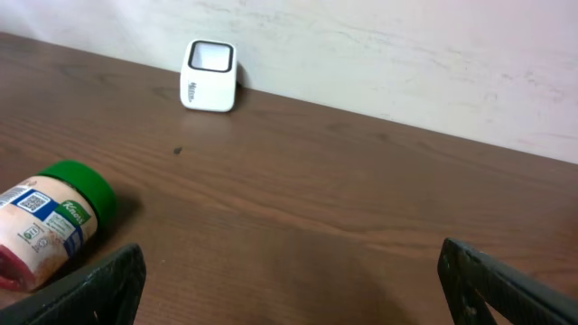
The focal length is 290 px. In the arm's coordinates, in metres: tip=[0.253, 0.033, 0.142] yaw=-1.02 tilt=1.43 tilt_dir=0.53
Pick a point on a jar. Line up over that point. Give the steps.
Jar: at (57, 207)
Where the gripper would land: below the picture
Gap right in the picture ~ -0.156 m
Gap up in the picture ~ 0.097 m
Picture right, in the arm's axes = (cos(yaw), sin(yaw)) = (cos(-1.02), sin(-1.02)) = (0.523, -0.852)
Picture up, in the arm's axes = (-sin(yaw), cos(yaw)) = (0.852, 0.523)
Move = gap right * picture right + gap up * picture up = -0.156 * (0.523, -0.852) + 0.097 * (0.852, 0.523) = (0.001, 0.184) m
Goal = tip + move = (0.253, 0.033) + (0.001, 0.184) = (0.254, 0.217) m
Distance to move = sqrt(0.001**2 + 0.184**2) = 0.184 m
Lined up before the move (within 0.02 m)? 0.184 >= 0.02, so no
